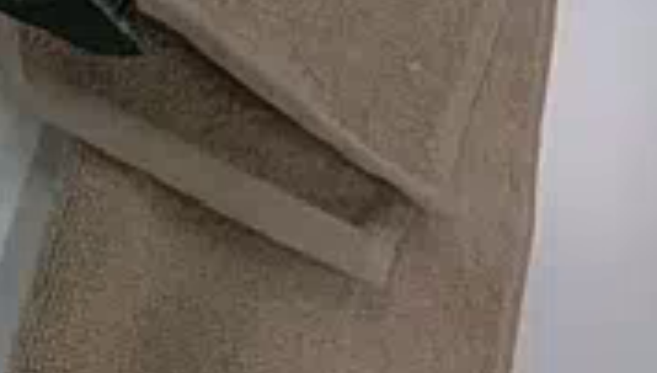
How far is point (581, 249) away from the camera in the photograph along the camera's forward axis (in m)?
0.321

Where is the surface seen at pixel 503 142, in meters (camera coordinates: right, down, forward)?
(0.069, -0.017, 0.309)

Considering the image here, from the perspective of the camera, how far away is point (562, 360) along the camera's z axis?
0.998 ft

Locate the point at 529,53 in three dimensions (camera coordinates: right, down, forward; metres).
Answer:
(0.083, -0.055, 0.325)

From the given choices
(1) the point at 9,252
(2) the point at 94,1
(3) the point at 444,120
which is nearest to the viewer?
(2) the point at 94,1

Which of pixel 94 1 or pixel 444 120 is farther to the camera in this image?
pixel 444 120

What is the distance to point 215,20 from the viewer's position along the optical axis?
0.261m

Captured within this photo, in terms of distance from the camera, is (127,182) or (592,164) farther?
(592,164)

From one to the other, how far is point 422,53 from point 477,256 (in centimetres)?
7.8

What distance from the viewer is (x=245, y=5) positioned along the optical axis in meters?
0.275

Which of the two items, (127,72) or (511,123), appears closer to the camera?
(127,72)

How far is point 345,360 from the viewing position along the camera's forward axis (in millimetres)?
266

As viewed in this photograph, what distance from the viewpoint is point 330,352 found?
26.5cm

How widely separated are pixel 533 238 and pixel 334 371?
0.319 feet

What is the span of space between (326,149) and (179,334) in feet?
0.256

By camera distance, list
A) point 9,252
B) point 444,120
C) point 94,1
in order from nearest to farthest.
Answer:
point 94,1, point 9,252, point 444,120

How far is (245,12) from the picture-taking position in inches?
10.80

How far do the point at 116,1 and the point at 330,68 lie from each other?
0.118m

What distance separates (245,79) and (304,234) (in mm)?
52

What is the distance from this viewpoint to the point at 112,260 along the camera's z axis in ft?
0.818

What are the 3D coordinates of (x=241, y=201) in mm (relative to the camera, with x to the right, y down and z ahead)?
(-26, 5, 262)

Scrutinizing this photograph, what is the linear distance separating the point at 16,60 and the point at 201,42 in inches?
2.01

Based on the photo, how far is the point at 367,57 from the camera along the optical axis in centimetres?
29.0
